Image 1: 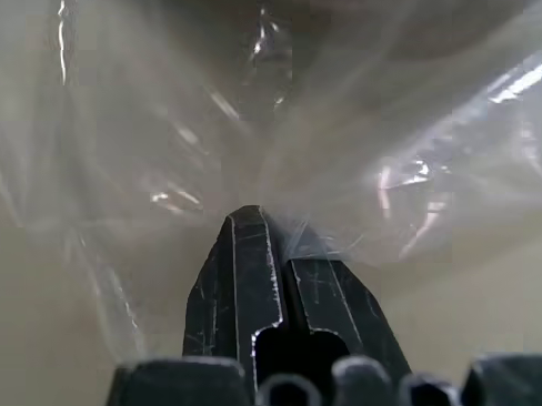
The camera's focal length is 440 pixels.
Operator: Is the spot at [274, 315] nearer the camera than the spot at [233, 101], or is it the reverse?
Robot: Of the spot at [274, 315] and the spot at [233, 101], the lower depth value goes to the spot at [274, 315].
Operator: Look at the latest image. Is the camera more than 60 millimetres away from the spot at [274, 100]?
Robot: Yes.
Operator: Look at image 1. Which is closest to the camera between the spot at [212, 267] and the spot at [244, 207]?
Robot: Comparing the spot at [212, 267] with the spot at [244, 207], the nearer to the camera is the spot at [212, 267].
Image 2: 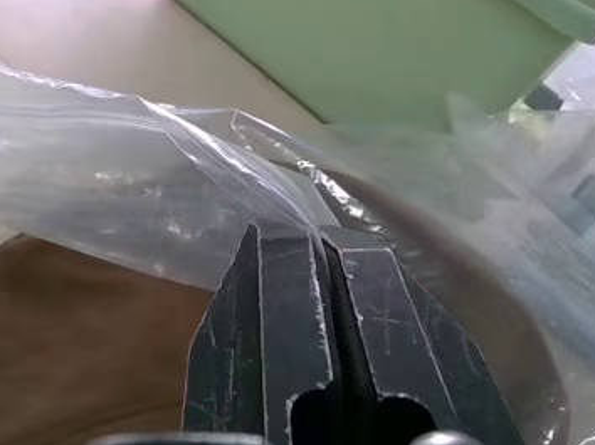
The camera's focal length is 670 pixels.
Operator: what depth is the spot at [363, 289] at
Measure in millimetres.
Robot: Measured from the camera, the spot at [363, 289] is 79 millimetres away.
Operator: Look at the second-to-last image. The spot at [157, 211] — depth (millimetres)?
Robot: Seen from the camera, the spot at [157, 211] lies at a depth of 106 millimetres.
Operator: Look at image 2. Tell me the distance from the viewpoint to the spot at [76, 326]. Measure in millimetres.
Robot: Looking through the camera, the spot at [76, 326] is about 169 millimetres away.
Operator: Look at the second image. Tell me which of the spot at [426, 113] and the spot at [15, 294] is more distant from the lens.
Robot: Of the spot at [426, 113] and the spot at [15, 294], the one farther from the camera is the spot at [426, 113].
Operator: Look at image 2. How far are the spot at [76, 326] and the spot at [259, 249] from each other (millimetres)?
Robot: A string stretched from the spot at [76, 326] to the spot at [259, 249] would measure 100 millimetres.
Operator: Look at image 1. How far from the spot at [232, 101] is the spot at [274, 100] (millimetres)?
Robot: The Euclidean distance from the spot at [274, 100] to the spot at [232, 101] measures 11 millimetres.
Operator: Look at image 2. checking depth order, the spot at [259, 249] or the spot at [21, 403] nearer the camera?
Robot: The nearer to the camera, of the spot at [259, 249] and the spot at [21, 403], is the spot at [259, 249].
